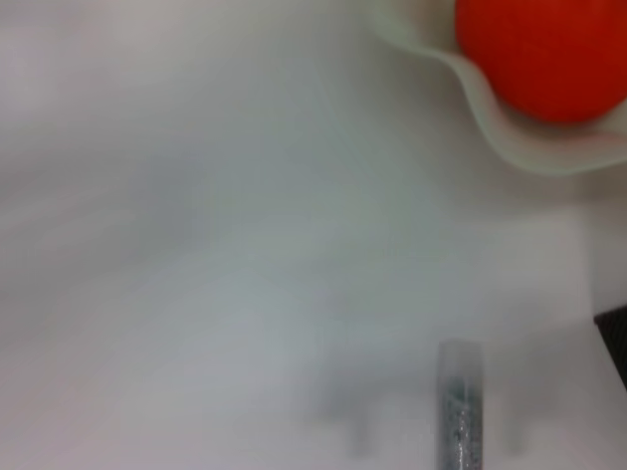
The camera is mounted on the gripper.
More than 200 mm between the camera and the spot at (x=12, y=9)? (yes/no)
yes

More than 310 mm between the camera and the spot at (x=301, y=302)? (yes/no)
no

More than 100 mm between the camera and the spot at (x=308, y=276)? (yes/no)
yes

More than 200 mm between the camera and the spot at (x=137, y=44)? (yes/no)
yes

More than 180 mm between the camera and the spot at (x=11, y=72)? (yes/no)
yes

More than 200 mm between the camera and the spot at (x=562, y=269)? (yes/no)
yes

